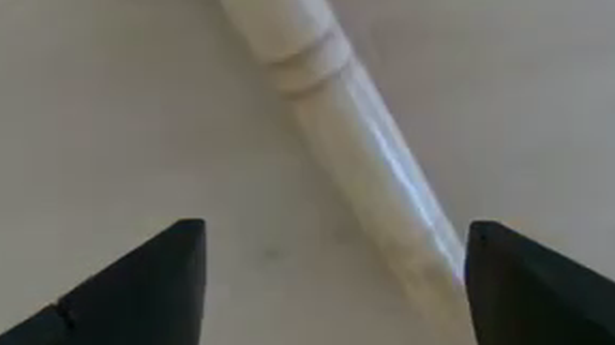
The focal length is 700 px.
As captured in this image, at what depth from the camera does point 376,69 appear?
5.77 inches

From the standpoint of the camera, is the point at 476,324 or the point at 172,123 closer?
the point at 476,324

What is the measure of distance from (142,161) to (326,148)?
0.040m

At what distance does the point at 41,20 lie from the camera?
0.131 metres

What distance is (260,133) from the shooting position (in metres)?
0.149

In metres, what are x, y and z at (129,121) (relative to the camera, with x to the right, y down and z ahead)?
(-0.037, -0.011, 0.143)

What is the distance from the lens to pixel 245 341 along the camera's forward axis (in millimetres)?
172

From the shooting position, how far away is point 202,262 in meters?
0.098

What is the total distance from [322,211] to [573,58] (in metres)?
0.064

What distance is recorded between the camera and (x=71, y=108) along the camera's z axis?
14.0 cm

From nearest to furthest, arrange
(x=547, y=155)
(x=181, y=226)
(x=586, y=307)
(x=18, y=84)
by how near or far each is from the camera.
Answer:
1. (x=586, y=307)
2. (x=181, y=226)
3. (x=18, y=84)
4. (x=547, y=155)

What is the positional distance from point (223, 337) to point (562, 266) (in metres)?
0.101

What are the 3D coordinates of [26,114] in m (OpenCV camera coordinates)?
(-0.058, -0.012, 0.139)

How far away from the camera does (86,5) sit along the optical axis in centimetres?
13.1

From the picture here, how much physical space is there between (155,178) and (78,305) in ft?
0.253

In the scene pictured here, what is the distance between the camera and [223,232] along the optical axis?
0.519ft

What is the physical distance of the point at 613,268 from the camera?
180 millimetres

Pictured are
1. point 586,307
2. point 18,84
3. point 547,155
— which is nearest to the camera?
point 586,307

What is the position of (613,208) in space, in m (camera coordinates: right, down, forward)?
(0.073, 0.009, 0.172)

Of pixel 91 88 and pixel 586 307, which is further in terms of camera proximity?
pixel 91 88

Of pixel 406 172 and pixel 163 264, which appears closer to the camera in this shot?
pixel 163 264

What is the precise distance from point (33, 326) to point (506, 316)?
0.059 m

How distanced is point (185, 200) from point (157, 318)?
0.253 ft
